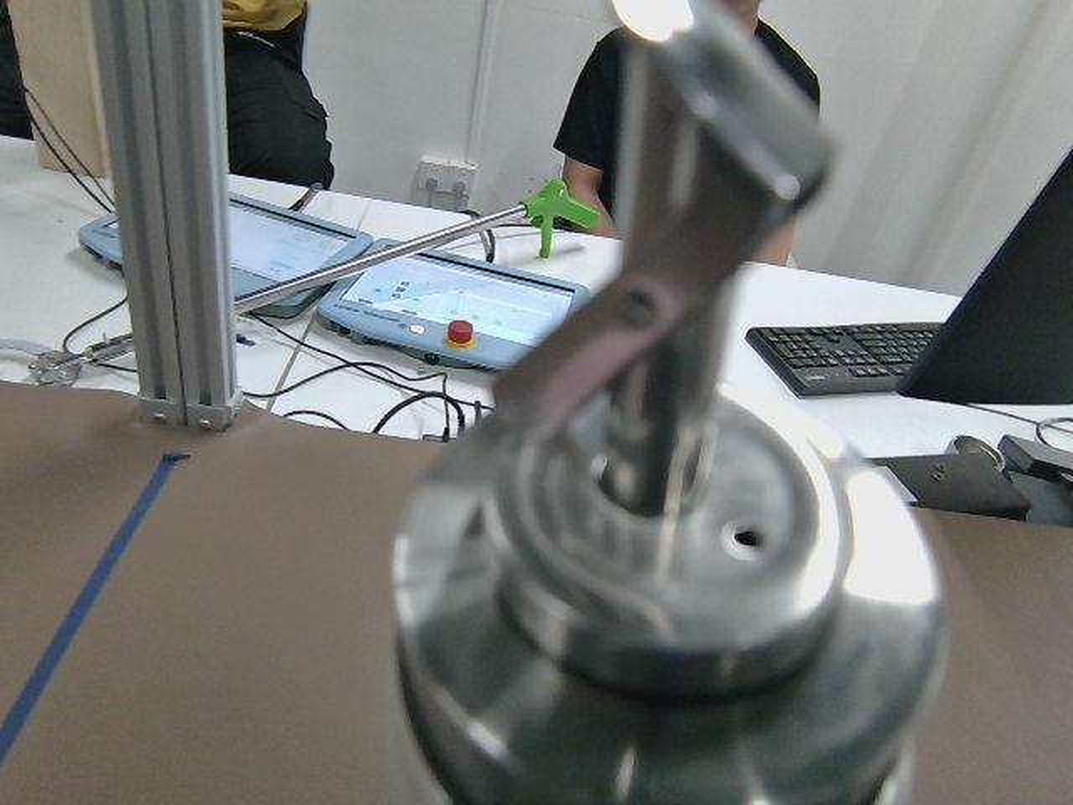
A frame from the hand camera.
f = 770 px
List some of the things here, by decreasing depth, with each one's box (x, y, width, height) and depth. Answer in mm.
white wall socket: [417, 158, 61, 38]; 2486 mm
green plastic clamp handle: [521, 179, 79, 79]; 1111 mm
black keyboard: [746, 322, 195, 74]; 1055 mm
wooden board: [8, 0, 101, 176]; 1022 mm
blue teach pendant tablet: [79, 193, 293, 124]; 998 mm
metal rod: [235, 205, 291, 109]; 974 mm
blue teach pendant tablet: [319, 252, 269, 117]; 937 mm
black monitor: [899, 151, 174, 253]; 706 mm
aluminum profile post: [92, 0, 149, 429]; 430 mm

